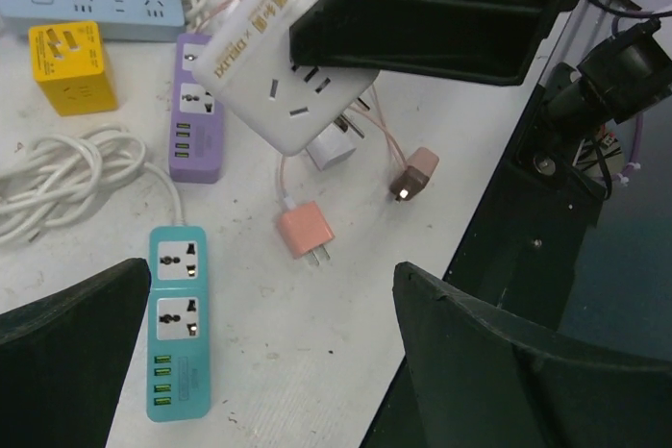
Would pushing the yellow cube at (69, 58) to the right, as seen from the camera, move it toward the purple power strip?
yes
Along the image's horizontal, which way should someone push the purple power strip to move it toward the yellow cube at (69, 58), right or left?
left
